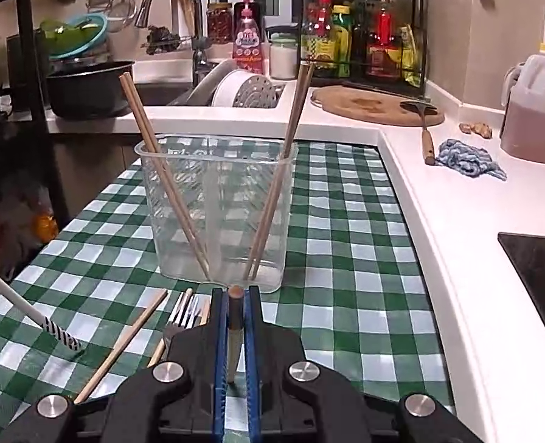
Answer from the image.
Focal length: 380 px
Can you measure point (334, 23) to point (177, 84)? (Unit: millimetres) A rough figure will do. 556
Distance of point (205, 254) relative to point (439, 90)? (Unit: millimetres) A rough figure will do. 845
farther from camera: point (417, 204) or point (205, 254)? point (417, 204)
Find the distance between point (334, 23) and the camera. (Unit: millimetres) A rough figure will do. 1018
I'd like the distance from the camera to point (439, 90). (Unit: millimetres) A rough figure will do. 912
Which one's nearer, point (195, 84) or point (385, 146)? point (385, 146)
